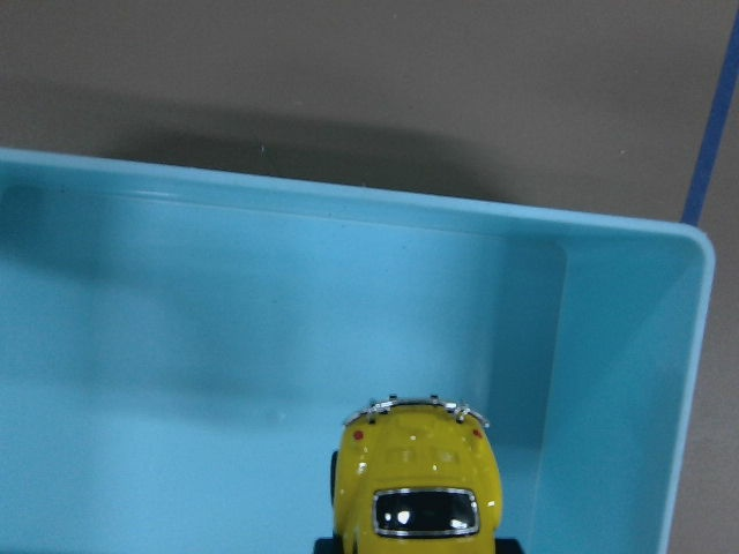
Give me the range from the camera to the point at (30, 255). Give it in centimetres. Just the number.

27.9

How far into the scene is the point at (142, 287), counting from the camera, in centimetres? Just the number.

28.4

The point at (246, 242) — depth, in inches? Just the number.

11.2

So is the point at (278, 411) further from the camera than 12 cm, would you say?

Yes

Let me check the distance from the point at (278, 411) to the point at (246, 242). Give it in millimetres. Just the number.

94

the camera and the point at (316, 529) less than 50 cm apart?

Yes

